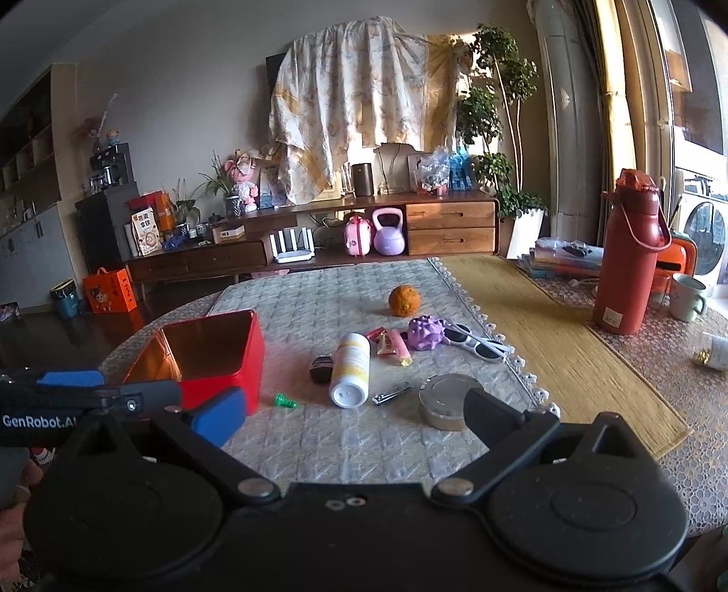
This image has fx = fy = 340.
**Any idea how wide the orange ball is? Tell me briefly.**
About 5.5 cm, judging by the image.

**What's the camera depth reading for the tall red flask? Tell me briefly.**
It's 39.1 cm away.

**At what distance from the camera does the white-and-yellow bottle appear? Tell me briefly.**
39.0 cm, roughly.

**Of the open red tin box and the round metal tin, which sits deeper in the scene? Tell me briefly.**
The open red tin box is further.

**Give me the depth of the orange ball. Tell me briefly.**
55.8 cm or so.

**Before I pick it up, is the purple spiky toy wider than 10 cm? (Y/N)**
N

